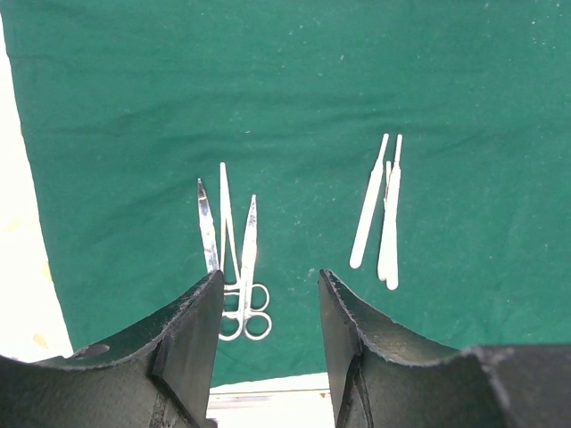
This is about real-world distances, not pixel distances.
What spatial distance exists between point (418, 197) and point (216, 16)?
0.735 ft

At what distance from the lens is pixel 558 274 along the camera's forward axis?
0.355 metres

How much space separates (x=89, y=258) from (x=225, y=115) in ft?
0.554

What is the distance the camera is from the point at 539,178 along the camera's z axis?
0.322 metres

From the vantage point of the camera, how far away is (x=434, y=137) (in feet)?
0.986

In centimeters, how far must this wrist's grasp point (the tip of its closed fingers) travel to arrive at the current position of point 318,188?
16.5

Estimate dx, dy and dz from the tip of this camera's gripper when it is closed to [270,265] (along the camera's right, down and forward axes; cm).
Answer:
(-1.1, 2.0, 16.8)

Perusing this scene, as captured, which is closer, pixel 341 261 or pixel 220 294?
pixel 220 294

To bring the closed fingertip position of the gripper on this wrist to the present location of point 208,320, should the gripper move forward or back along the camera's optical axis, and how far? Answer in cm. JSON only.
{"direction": "back", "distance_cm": 3.6}

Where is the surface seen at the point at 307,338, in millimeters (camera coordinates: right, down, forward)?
(16, 118, 337)

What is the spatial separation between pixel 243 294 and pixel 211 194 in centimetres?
9.5

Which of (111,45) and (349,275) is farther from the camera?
(349,275)

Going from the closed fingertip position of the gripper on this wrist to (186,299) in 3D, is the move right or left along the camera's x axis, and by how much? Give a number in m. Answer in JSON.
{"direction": "left", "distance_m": 0.024}

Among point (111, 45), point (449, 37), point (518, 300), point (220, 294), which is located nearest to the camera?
point (220, 294)

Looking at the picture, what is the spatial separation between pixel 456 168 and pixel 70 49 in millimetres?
326

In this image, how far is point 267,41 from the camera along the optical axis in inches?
10.47

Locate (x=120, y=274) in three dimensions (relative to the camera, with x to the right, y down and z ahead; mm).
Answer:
(-150, 50, 303)

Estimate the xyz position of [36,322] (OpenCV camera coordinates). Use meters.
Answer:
(-0.229, 0.095, 0.308)

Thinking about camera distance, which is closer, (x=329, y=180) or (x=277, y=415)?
(x=329, y=180)

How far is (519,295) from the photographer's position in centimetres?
35.6

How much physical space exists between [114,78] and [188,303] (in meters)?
0.230

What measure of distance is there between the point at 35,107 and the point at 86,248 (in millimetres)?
117

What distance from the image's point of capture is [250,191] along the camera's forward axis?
29.7cm

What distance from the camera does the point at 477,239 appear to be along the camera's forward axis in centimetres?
33.3

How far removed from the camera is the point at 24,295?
300 mm

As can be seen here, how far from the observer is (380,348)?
70mm

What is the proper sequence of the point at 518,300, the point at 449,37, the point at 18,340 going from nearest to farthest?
the point at 449,37
the point at 18,340
the point at 518,300
